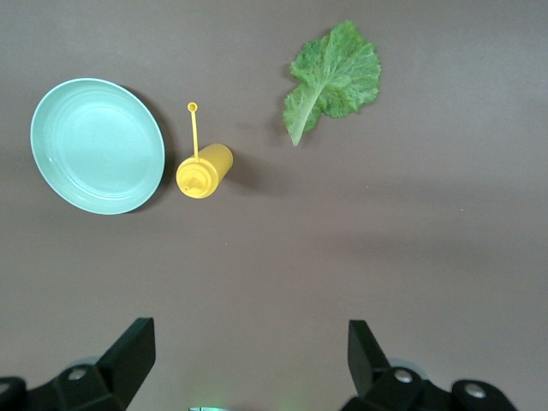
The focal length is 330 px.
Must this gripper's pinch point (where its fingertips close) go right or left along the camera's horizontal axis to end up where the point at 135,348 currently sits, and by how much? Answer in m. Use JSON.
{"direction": "left", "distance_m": 0.044}

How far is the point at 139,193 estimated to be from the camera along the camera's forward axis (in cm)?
51.0

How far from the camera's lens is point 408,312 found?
1.876ft

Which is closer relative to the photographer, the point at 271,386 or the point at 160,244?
the point at 160,244

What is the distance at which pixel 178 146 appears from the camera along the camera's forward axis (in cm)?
50.3

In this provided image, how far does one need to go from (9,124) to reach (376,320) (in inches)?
26.46

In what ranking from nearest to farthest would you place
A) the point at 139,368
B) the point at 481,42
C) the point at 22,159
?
the point at 139,368 → the point at 481,42 → the point at 22,159

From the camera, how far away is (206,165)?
0.372m

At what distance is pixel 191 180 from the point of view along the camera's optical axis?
1.184ft

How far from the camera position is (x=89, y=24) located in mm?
458

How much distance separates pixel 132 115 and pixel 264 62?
0.679ft

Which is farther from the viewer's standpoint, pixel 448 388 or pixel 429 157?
pixel 448 388

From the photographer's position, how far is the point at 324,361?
60.9cm

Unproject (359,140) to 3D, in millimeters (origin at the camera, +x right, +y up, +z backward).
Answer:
(123, 98, -491)

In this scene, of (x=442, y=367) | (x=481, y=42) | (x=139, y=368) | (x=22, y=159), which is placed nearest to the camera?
(x=139, y=368)

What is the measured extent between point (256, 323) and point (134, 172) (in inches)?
12.92

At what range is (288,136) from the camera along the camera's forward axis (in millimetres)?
493

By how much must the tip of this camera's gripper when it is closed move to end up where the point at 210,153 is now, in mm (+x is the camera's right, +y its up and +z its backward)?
(-72, 126, -251)

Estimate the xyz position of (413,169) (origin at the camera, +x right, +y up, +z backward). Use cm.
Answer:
(20.7, 5.7, -50.0)

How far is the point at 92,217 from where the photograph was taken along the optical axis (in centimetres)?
54.2

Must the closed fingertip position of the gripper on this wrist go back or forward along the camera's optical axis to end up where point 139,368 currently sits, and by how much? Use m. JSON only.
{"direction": "back", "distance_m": 0.030}

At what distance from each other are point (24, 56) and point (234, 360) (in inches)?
23.40

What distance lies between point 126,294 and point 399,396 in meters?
0.582

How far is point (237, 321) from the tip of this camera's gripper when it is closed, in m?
0.454

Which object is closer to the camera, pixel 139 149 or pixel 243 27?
pixel 243 27

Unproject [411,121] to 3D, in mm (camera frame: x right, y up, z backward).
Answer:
(197, 125, -480)

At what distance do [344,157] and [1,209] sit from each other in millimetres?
565
